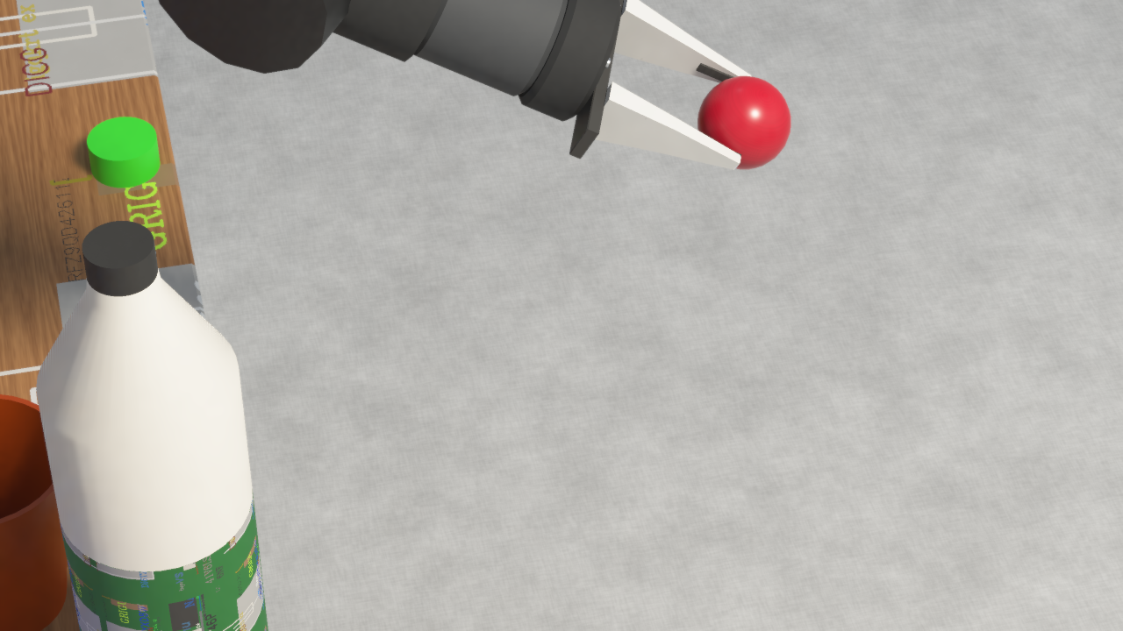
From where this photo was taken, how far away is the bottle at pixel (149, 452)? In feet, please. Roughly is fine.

4 feet.

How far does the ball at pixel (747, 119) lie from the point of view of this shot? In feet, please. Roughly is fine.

4 feet.

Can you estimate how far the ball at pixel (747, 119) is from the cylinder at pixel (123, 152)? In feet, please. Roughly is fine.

2 feet.

